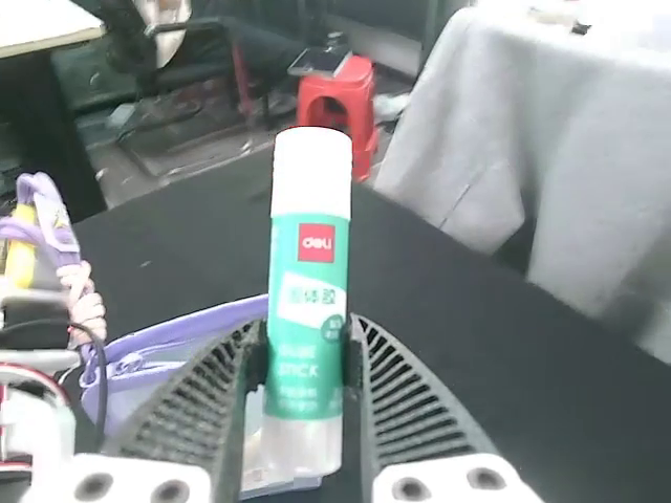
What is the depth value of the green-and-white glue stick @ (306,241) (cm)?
Approximately 13.2 cm
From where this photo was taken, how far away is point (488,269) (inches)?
Approximately 22.5 in
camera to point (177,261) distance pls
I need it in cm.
Approximately 59.6 cm
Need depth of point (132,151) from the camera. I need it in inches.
Approximately 85.0 in
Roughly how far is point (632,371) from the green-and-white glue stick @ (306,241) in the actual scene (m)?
Approximately 0.472 m
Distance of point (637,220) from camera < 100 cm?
Yes
